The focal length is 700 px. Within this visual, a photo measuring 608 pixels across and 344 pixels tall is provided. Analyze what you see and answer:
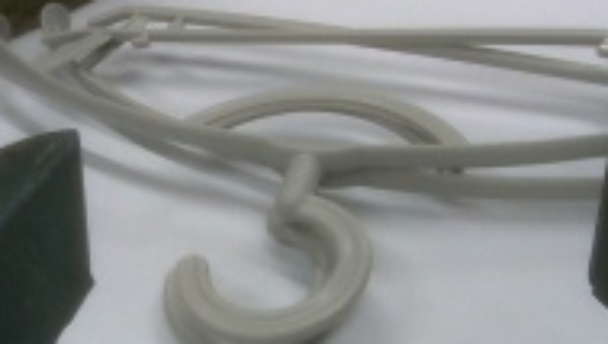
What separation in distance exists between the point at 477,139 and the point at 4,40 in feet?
0.95

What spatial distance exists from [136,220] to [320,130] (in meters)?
0.10

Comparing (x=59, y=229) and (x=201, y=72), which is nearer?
(x=59, y=229)

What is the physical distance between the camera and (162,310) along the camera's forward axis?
0.835ft

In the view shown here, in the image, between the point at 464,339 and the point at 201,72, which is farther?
the point at 201,72

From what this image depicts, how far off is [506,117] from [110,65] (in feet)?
0.73

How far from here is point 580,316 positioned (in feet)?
0.79

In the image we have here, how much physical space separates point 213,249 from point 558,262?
0.13 m

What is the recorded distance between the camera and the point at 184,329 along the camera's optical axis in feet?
0.80

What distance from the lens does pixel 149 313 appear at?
25.4 centimetres

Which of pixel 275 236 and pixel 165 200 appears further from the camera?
pixel 165 200

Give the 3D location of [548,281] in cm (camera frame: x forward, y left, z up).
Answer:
(25.3, -8.6, -3.8)

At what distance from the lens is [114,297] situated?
0.26 meters

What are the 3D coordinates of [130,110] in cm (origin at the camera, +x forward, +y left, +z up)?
(32.5, 8.2, 2.9)

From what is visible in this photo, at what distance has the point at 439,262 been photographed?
0.26 meters

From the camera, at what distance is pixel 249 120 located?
333 mm

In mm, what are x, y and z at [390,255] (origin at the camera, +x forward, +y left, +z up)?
(268, -32, -31)

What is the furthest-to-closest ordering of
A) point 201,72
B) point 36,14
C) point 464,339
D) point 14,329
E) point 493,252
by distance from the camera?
1. point 36,14
2. point 201,72
3. point 493,252
4. point 464,339
5. point 14,329

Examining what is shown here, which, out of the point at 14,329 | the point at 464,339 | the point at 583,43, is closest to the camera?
the point at 14,329

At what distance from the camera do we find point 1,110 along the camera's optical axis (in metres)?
0.37

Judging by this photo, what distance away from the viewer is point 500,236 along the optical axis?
0.893ft

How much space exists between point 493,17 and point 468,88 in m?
0.08
